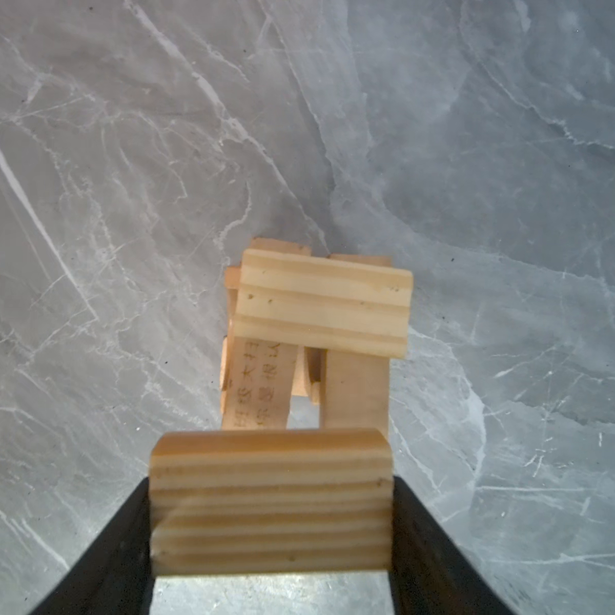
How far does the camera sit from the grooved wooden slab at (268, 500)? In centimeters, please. Roughly 8.5 centimeters.
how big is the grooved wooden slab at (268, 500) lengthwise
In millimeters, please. It's 59 millimeters long.
